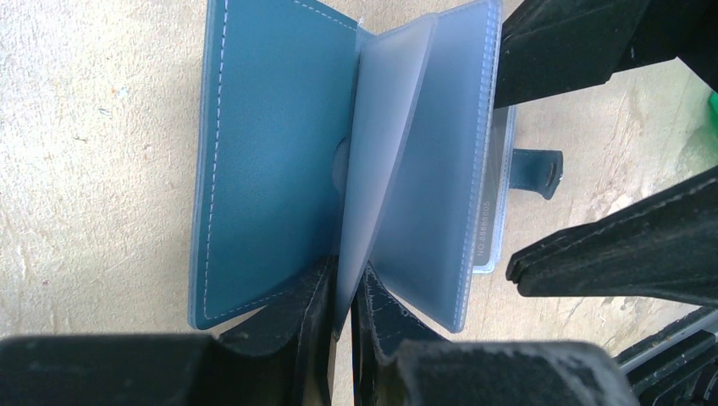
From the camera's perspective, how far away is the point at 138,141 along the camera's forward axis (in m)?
0.12

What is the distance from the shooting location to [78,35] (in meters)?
0.11

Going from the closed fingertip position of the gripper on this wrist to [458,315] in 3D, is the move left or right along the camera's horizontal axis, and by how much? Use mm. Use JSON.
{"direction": "right", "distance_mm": 36}

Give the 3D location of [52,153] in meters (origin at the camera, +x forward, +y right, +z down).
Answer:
(0.113, -0.097, -0.016)

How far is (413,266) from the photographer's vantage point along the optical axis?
12.1 cm

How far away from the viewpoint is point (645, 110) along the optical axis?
252mm

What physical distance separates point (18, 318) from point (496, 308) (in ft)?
0.71

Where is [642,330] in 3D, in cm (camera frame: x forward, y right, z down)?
(30.6, 23.6, 10.6)

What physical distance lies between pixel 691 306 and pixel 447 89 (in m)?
0.39

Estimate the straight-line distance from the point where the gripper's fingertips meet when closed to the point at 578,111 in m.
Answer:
0.18

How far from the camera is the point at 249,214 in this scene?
112 mm

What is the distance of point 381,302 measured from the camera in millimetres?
94

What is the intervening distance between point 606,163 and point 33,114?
0.29 m

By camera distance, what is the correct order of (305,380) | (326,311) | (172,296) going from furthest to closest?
(172,296), (326,311), (305,380)

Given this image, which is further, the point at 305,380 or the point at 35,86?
the point at 35,86

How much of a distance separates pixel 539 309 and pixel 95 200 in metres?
0.24

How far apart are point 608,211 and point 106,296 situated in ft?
0.96

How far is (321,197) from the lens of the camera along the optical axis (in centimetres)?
13.3

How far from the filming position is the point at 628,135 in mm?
248

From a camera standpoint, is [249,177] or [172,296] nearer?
[249,177]

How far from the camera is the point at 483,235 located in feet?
0.53

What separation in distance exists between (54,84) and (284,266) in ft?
0.30

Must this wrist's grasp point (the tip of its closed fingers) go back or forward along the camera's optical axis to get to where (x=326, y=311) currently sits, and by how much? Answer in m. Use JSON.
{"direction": "back", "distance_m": 0.040}

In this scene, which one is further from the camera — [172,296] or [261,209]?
[172,296]

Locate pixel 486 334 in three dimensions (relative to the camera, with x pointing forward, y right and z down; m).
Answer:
(0.217, 0.073, 0.078)

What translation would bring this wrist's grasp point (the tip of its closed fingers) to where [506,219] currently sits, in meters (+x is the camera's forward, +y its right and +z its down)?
(0.059, 0.089, -0.016)

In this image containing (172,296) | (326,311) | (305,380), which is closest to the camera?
(305,380)
